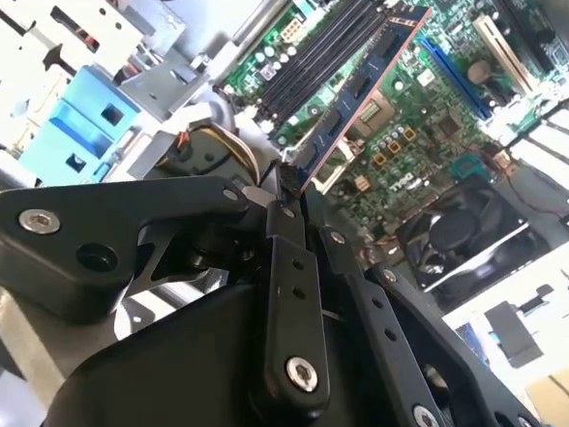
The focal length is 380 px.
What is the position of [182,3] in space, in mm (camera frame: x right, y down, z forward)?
(-93, -192, 342)

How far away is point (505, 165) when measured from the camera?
369 mm

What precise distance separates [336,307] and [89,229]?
0.196ft

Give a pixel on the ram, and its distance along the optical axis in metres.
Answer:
(366, 78), 0.147 metres

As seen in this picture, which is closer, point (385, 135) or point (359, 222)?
point (385, 135)

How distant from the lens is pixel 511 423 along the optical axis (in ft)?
0.255

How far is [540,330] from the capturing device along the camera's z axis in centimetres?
50.7

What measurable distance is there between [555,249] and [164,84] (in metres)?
0.300

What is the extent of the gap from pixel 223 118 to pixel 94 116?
17.8 cm

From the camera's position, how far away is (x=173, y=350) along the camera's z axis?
6.4 centimetres

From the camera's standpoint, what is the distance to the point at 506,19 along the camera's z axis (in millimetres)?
325

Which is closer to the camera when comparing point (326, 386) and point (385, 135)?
point (326, 386)

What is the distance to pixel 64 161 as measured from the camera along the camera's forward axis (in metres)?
0.236

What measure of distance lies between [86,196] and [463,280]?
0.290 metres

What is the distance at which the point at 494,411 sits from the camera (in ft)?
0.257

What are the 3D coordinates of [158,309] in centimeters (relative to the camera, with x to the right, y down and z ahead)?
(-9.7, 7.3, 29.1)

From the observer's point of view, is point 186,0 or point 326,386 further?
point 186,0

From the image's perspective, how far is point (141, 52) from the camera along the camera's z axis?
314 millimetres

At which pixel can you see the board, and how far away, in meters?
(432,162), 0.399 meters
